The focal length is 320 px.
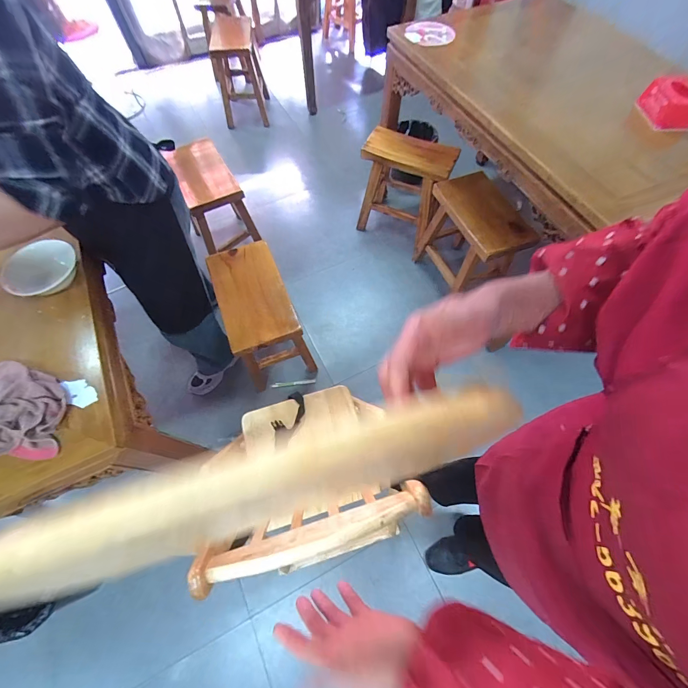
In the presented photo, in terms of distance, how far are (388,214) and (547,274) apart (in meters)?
1.449

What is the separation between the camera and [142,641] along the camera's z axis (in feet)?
3.385

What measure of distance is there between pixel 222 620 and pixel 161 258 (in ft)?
3.767

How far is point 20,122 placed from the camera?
0.420 meters

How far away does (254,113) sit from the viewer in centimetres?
200.5

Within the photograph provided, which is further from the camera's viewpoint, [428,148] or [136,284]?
[428,148]

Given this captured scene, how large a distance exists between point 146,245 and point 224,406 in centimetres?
74.7

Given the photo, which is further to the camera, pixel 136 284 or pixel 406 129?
pixel 406 129

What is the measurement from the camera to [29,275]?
2.283ft

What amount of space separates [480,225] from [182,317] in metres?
1.098

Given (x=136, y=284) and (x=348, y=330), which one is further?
(x=348, y=330)

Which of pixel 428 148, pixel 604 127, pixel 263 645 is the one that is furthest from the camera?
pixel 428 148

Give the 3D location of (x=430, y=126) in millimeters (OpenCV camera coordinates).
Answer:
(473, -1189, 1752)

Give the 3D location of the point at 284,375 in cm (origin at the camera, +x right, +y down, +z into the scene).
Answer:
(-25.8, 13.8, 138.2)

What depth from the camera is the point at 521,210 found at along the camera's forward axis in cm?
175.7

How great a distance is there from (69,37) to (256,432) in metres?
2.598

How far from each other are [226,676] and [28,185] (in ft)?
4.405

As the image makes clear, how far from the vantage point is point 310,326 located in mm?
1478

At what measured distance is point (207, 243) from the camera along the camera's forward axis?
143.3 cm

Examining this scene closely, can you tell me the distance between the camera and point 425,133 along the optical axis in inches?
69.65

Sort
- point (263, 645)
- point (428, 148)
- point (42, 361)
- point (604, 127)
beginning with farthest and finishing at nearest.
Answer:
point (428, 148) → point (604, 127) → point (263, 645) → point (42, 361)

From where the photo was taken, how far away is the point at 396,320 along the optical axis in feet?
4.958

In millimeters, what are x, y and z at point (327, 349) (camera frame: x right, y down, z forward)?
(-77, 25, 1482)
